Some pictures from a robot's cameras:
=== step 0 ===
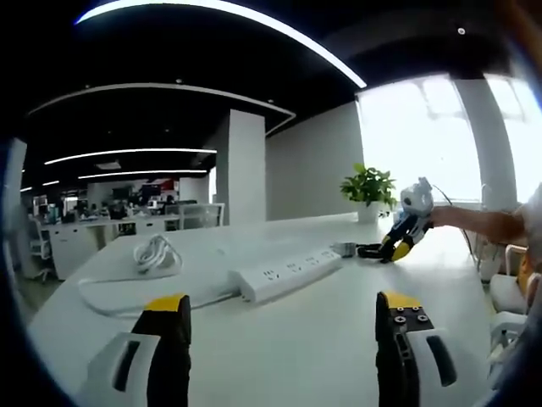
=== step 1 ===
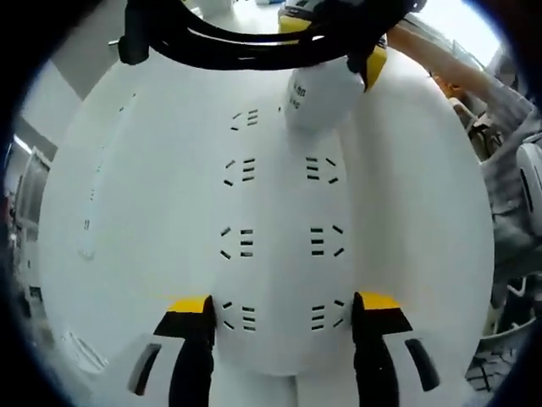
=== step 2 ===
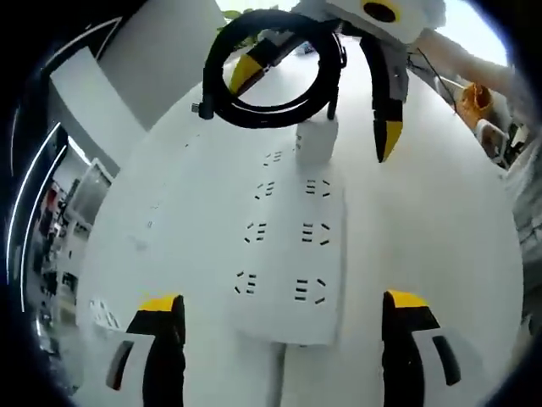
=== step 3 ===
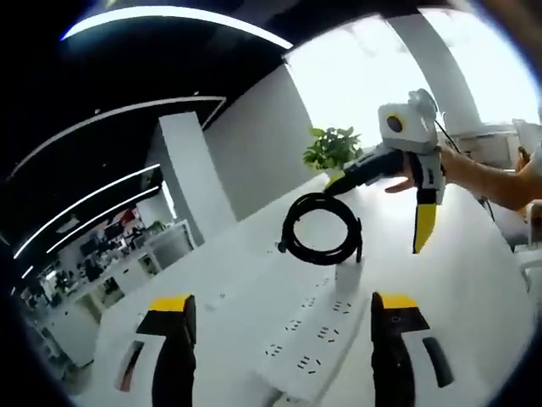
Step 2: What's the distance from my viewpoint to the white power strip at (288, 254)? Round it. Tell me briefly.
Estimated at 14 centimetres.
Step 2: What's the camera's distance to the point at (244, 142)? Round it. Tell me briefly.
The camera is 29 centimetres from the point at (244, 142).
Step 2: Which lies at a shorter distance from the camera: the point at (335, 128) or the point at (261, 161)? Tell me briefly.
That would be the point at (335, 128).
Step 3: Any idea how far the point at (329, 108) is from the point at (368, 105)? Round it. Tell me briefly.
Straight line: 54 centimetres.
